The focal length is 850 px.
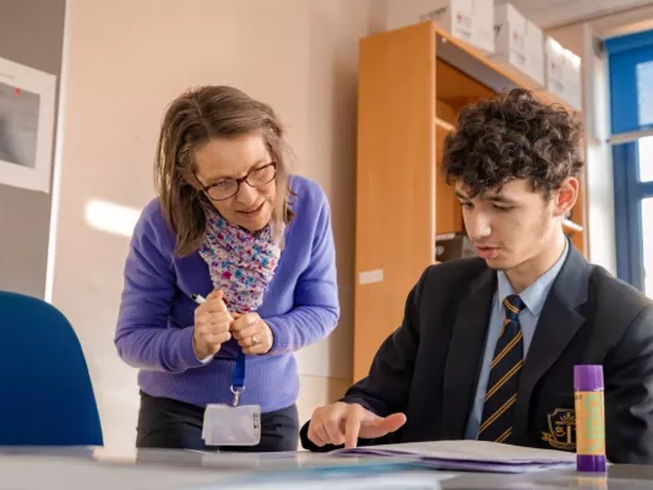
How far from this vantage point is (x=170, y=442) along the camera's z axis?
60.0 inches

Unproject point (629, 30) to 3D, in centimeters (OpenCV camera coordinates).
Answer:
(137, -98, 386)

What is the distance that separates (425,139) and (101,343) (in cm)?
139

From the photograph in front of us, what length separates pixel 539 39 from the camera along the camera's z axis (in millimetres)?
3519

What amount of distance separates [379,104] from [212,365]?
5.96 feet

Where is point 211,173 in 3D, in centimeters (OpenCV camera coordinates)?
(-21, -13, 154)

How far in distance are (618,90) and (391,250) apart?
160 cm

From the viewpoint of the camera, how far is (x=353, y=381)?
3159 mm

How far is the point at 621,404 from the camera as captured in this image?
1.13 meters

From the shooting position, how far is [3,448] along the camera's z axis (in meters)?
0.87

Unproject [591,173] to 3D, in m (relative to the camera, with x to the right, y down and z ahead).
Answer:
(1.19, -0.32, 3.83)

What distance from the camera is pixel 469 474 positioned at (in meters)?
0.68

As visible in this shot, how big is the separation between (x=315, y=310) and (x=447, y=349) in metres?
0.39

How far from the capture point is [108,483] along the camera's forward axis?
418mm

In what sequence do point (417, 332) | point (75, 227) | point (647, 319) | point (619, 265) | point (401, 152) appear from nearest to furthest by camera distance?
point (647, 319), point (417, 332), point (75, 227), point (401, 152), point (619, 265)

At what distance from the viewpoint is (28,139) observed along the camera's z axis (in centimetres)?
199

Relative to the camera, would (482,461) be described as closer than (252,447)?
Yes

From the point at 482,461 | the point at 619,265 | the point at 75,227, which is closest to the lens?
the point at 482,461

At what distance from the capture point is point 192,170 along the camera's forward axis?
157cm

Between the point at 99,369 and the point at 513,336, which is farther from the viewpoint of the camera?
the point at 99,369

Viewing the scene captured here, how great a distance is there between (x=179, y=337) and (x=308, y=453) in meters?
0.61

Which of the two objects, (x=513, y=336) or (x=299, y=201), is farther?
(x=299, y=201)

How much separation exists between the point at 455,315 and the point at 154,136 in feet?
4.60
